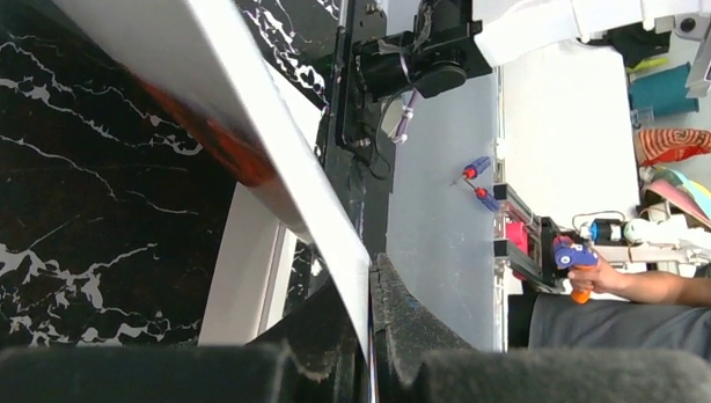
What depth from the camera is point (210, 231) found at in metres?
0.35

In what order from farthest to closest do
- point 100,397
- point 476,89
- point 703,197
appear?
point 703,197 > point 476,89 > point 100,397

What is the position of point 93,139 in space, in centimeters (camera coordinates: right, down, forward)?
(-15.0, -3.6, 29.1)

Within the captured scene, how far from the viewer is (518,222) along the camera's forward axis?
3.265ft

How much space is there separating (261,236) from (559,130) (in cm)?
244.4

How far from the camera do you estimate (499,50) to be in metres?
0.45

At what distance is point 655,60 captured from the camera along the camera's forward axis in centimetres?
263.7

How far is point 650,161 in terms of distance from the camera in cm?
239.2

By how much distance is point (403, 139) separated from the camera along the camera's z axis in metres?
0.62

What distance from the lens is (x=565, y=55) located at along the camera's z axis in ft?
8.80

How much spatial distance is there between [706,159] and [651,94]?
0.42m

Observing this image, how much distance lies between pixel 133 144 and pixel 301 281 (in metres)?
0.18

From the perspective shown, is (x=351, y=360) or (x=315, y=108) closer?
(x=351, y=360)

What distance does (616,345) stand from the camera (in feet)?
3.39

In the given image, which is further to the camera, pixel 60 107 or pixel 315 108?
pixel 315 108

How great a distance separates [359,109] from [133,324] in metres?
0.32

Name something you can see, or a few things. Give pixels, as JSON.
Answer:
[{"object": "sheet", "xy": [229, 64]}]

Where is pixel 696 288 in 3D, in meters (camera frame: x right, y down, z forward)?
(0.747, 0.192, 1.058)
